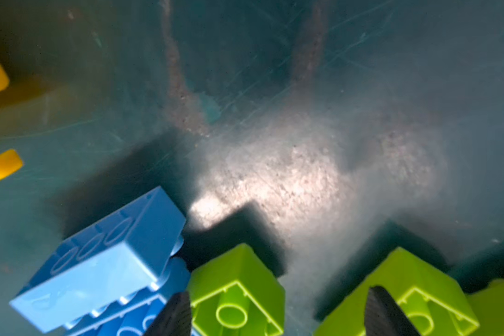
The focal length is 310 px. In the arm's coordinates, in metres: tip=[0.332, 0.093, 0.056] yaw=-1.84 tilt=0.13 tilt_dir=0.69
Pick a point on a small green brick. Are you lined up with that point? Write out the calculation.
Small green brick: pixel (236, 302)
Going straight down, the gripper lands at: (273, 215)
Offset right in the image ≈ -0.013 m
Offset up in the image ≈ -0.024 m
Image right, in the arm's axes = (cos(yaw), sin(yaw)) = (cos(-1.84), sin(-1.84)) = (-0.266, -0.964)
Image up, in the arm's axes = (-sin(yaw), cos(yaw)) = (0.964, -0.266)
Move = offset right × image right + offset up × image up = -0.013 × (-0.266, -0.964) + (-0.024) × (0.964, -0.266) = (-0.020, 0.019) m
New position = tip + move = (0.332, 0.093) + (-0.020, 0.019) = (0.312, 0.112) m
Distance to move = √((-0.020)² + 0.019²) = 0.028 m
Lined up (within 0.02 m)? 0.028 ≥ 0.02, so no
